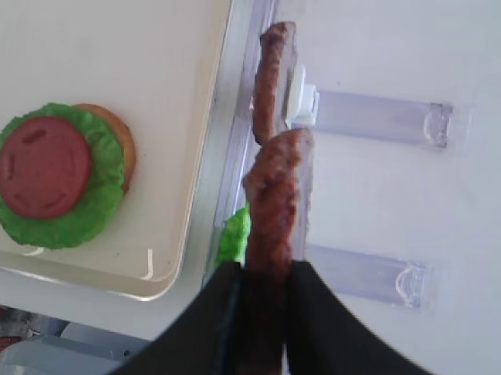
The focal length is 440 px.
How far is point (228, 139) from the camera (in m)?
0.360
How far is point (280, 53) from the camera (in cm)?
26.2
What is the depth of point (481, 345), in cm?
32.4
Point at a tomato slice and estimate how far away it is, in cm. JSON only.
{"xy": [44, 160], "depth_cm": 35.0}
